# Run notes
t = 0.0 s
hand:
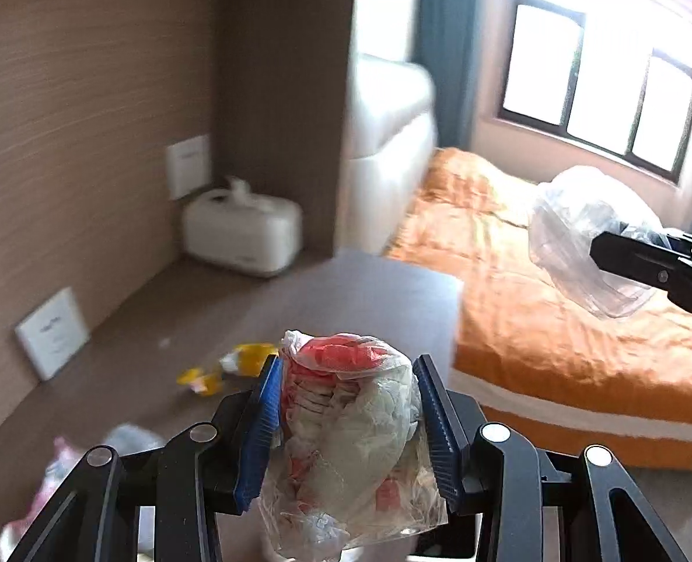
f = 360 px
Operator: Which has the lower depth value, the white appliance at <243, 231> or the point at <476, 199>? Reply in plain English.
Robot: Between the white appliance at <243, 231> and the point at <476, 199>, the one closer to the camera is the white appliance at <243, 231>.
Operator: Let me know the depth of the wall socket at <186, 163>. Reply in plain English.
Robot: The wall socket at <186, 163> appears at a camera distance of 487 mm.
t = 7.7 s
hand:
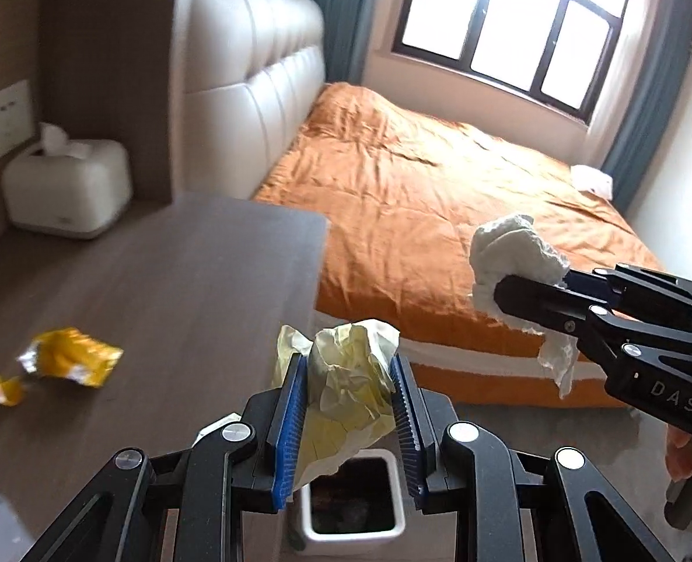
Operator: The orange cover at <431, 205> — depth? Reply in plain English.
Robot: From where the picture was taken, the orange cover at <431, 205> is about 1138 mm away.
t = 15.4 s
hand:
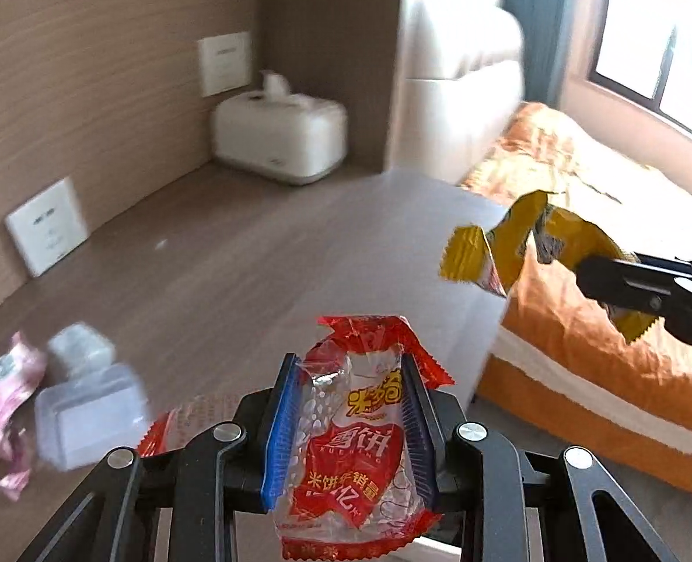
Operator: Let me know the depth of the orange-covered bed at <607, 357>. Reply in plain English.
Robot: Relative to the camera, the orange-covered bed at <607, 357> sits at a depth of 628 mm.
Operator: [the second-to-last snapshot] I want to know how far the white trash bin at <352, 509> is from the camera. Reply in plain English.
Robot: The white trash bin at <352, 509> sits 826 mm from the camera.
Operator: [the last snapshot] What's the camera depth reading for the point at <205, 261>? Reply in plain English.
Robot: The range from the camera to the point at <205, 261> is 330 mm.
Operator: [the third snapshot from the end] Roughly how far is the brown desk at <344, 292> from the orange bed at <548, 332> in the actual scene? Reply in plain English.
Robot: The brown desk at <344, 292> and the orange bed at <548, 332> sit about 692 mm from each other.
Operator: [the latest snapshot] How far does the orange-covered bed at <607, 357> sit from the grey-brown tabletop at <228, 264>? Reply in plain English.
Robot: The estimated distance from the orange-covered bed at <607, 357> to the grey-brown tabletop at <228, 264> is 778 mm.
